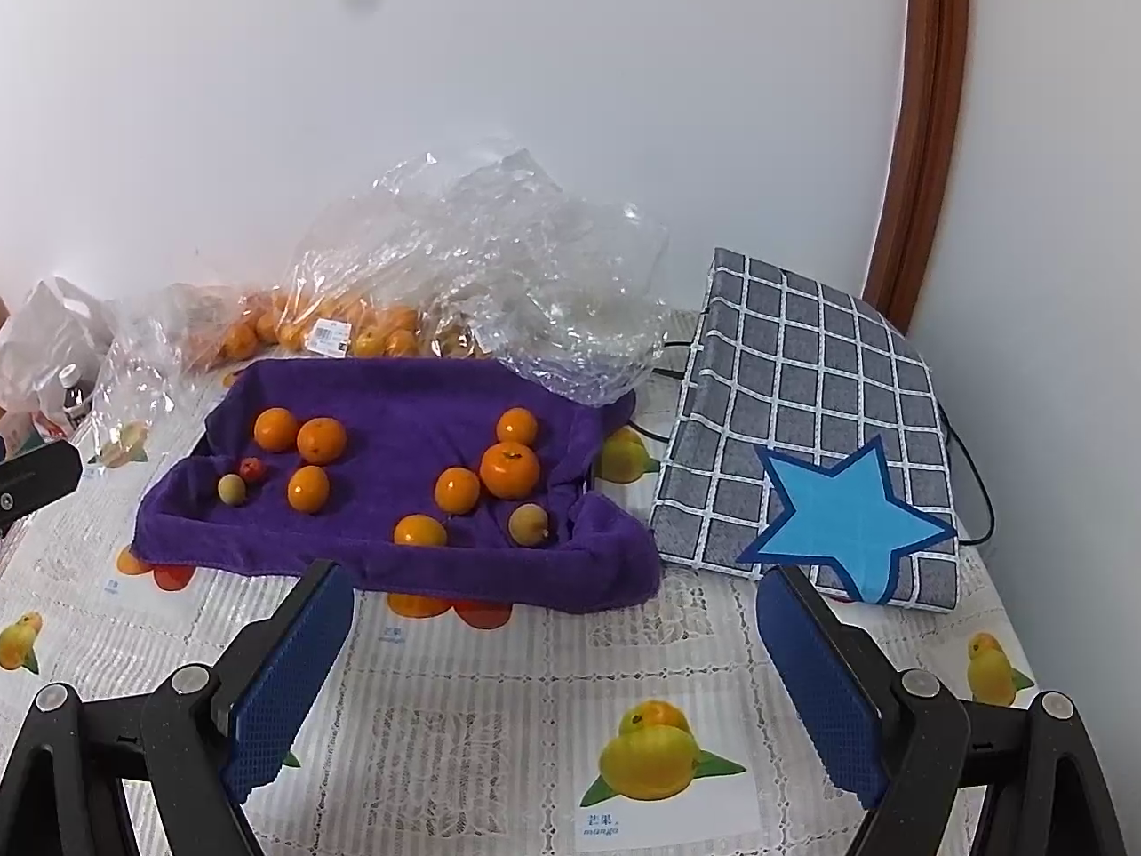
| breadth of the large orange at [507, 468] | 4.3 cm. |
